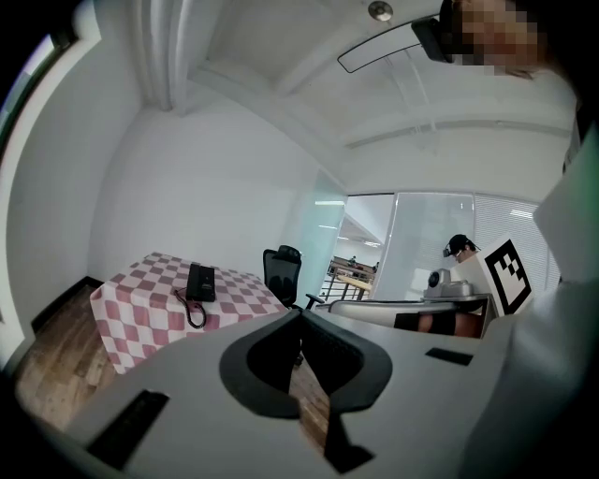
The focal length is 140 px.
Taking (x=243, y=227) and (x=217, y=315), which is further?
(x=243, y=227)

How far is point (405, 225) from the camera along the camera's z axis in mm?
1666

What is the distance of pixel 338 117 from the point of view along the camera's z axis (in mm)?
1798

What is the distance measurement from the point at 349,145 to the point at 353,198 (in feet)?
3.407

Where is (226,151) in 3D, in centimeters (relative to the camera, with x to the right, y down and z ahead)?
(-72.1, -89.0, 116.2)

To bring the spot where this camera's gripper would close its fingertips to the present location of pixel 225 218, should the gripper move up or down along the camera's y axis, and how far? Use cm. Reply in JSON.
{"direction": "up", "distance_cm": 28.1}

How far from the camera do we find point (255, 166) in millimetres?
1382

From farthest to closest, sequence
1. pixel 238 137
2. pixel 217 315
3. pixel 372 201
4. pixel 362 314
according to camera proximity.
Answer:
pixel 372 201
pixel 238 137
pixel 217 315
pixel 362 314

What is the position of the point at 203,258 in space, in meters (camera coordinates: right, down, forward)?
(-0.957, 0.174, 1.236)

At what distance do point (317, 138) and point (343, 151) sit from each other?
61.7 centimetres

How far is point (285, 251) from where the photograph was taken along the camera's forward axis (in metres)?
1.411

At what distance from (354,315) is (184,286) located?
648mm

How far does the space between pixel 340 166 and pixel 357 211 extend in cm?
97.7

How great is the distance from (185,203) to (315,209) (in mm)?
1594

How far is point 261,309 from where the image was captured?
22.59 inches

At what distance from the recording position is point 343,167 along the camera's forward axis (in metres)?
2.251

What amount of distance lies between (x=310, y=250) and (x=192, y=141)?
1.932 m

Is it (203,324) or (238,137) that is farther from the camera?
(238,137)

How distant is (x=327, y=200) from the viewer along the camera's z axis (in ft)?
6.968

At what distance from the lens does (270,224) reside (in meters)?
1.647

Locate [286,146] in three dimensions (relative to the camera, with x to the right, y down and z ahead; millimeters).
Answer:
(-165, -1179, 1556)

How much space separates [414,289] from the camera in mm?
1440

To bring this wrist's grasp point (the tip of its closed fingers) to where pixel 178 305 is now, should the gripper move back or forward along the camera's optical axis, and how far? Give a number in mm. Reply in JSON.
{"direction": "forward", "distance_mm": 239}

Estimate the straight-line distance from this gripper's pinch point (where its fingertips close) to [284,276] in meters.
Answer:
1.369

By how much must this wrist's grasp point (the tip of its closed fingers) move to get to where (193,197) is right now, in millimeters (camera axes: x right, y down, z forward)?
(-980, -448, 966)

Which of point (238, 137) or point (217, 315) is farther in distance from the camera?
point (238, 137)

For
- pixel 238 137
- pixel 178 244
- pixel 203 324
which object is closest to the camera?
pixel 203 324
